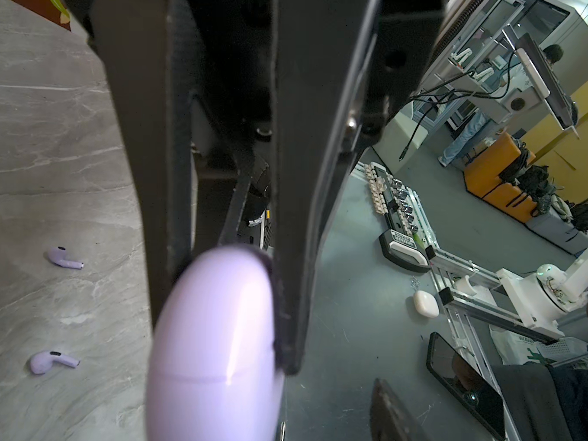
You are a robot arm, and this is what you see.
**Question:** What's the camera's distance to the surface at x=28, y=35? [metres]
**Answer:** 0.460 m

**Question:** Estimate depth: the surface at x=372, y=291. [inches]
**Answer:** 20.4 in

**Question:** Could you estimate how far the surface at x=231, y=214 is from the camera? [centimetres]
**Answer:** 9.9 cm

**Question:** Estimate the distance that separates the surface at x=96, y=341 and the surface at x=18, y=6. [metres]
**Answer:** 0.548 m

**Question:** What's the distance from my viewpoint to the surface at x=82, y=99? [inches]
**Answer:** 17.3 in

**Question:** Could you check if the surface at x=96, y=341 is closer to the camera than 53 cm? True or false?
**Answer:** true

